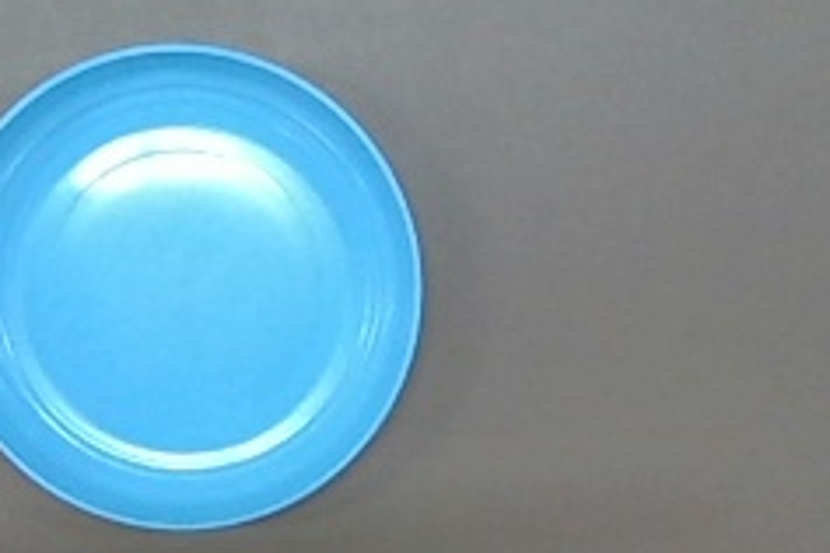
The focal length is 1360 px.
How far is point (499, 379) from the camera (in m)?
0.59
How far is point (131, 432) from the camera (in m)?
0.58
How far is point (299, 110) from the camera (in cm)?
55.1
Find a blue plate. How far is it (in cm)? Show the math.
Location: (176, 253)
Edge pixels: (180, 47), (180, 526)
Apparent size = 526 − 47 = 479 px
Real size ≈ 19.6 cm
Depth = focal length × real size ÷ apparent size = 1360 × 19.6 ÷ 479 = 55.6 cm
